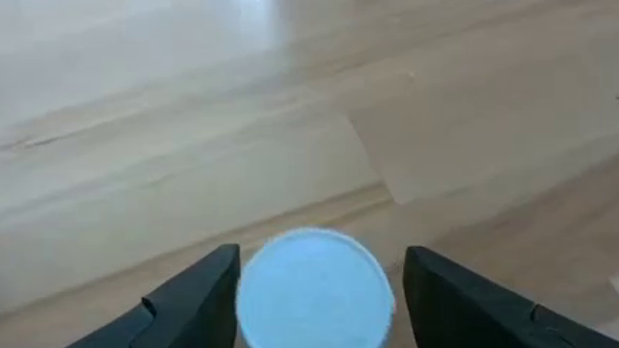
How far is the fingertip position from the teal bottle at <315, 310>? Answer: 3.7 cm
